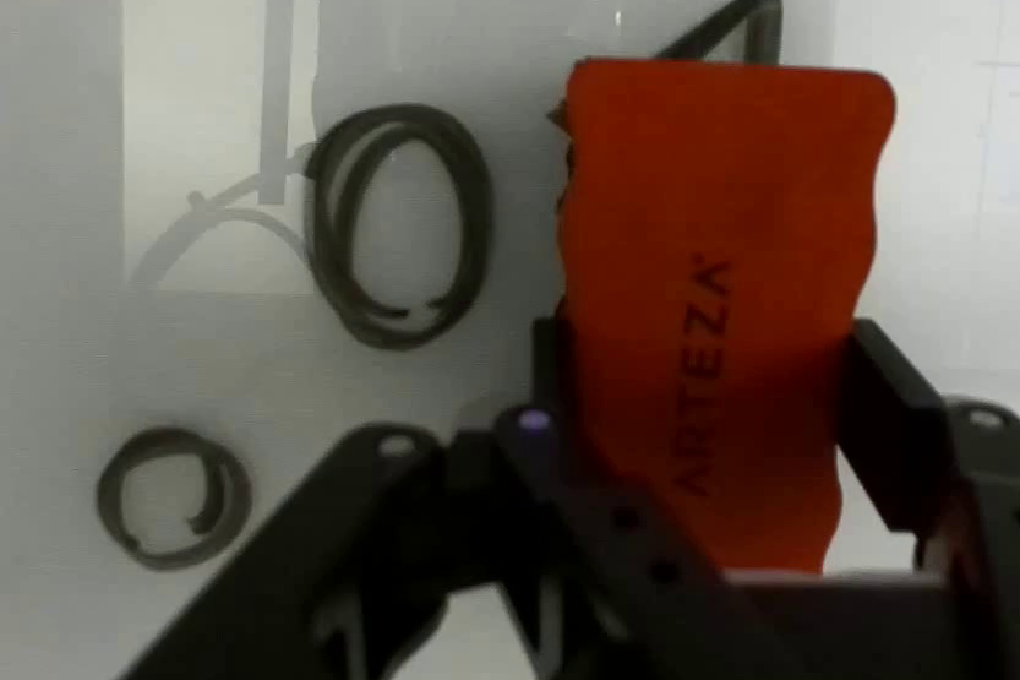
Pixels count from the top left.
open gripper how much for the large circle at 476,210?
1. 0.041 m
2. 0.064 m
1
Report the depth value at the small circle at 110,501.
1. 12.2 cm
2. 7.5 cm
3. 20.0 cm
3
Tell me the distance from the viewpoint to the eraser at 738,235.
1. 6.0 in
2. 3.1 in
1
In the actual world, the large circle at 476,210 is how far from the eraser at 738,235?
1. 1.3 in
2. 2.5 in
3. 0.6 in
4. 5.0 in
2
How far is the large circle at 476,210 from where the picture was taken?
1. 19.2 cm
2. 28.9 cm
1
